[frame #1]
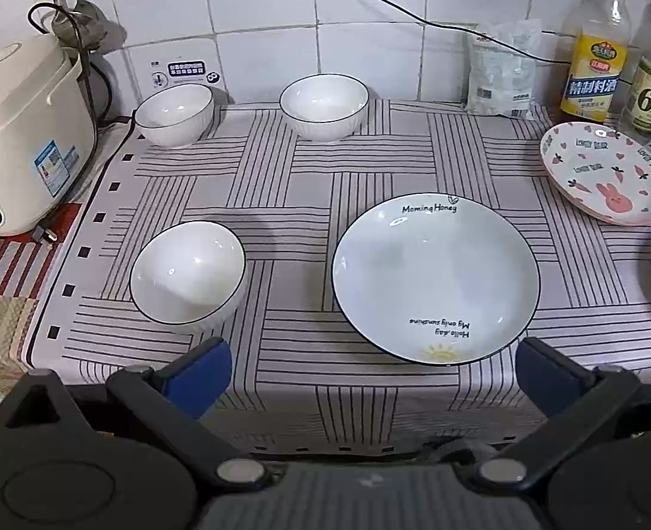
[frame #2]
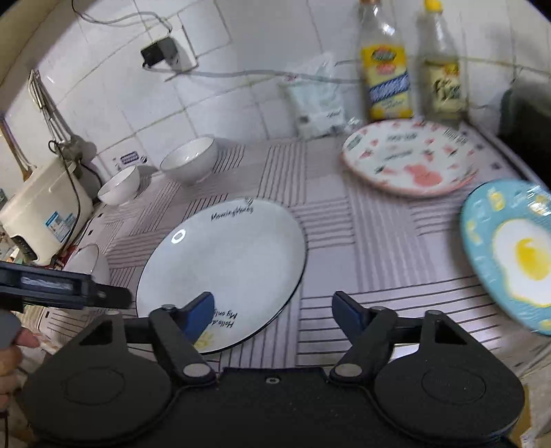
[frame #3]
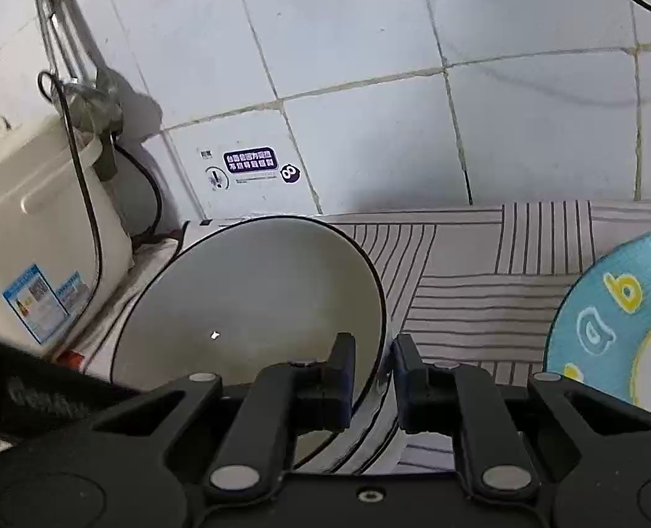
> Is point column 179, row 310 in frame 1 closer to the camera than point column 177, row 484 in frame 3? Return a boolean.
False
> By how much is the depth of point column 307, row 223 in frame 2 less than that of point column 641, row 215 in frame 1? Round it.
16 centimetres.
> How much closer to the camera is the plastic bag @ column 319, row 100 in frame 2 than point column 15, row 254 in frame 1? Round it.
13 centimetres.
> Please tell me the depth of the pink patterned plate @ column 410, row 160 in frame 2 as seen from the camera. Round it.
About 32 centimetres.
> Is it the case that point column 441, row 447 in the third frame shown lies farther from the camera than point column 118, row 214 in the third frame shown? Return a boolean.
False
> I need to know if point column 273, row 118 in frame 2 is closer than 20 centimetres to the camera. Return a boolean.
False
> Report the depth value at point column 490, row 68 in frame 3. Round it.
About 31 centimetres.
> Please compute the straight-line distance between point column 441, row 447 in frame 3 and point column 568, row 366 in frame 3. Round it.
About 8 centimetres.
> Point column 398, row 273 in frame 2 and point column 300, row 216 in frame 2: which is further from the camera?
Point column 300, row 216 in frame 2.
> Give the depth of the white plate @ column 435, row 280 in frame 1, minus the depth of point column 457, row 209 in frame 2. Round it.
20 centimetres.
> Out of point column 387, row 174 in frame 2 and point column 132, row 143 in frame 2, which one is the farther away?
Point column 132, row 143 in frame 2.
